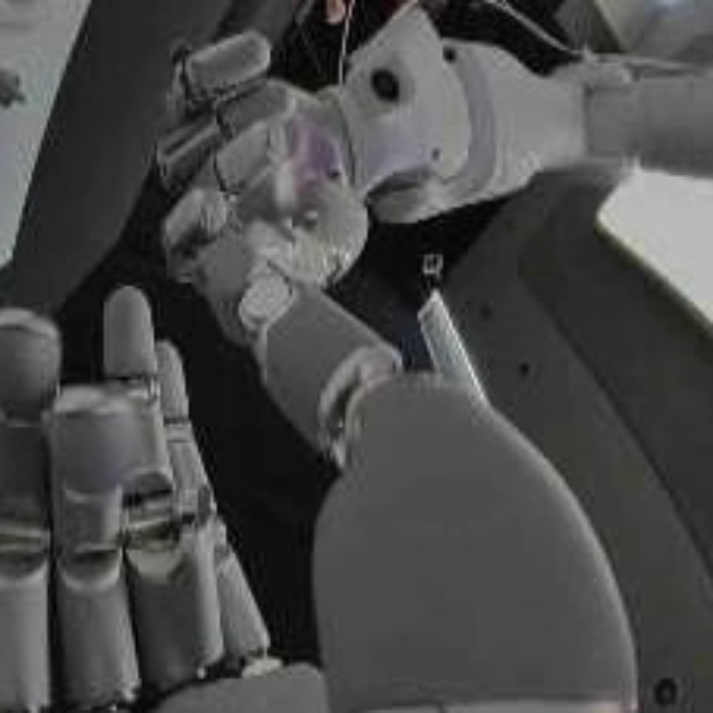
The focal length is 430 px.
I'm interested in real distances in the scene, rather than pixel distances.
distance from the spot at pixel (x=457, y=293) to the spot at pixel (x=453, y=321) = 6.6 in
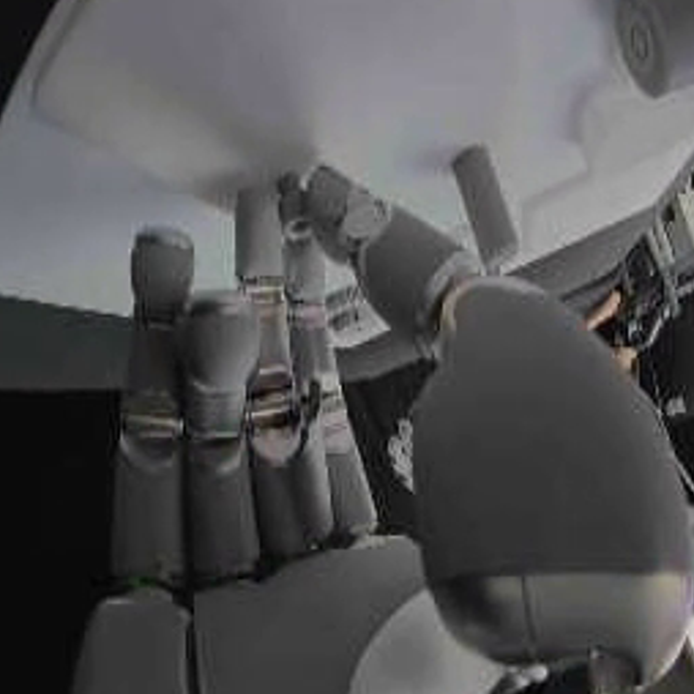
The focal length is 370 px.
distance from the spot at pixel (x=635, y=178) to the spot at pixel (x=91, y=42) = 13.2 in
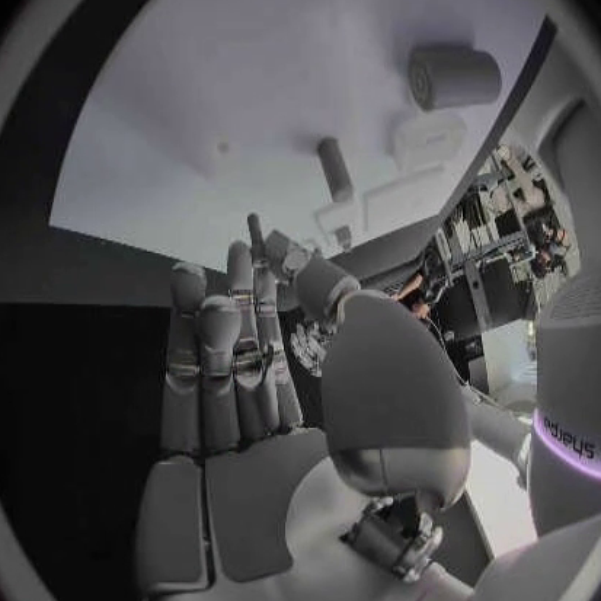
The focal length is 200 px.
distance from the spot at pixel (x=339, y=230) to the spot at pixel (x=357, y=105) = 6.7 in
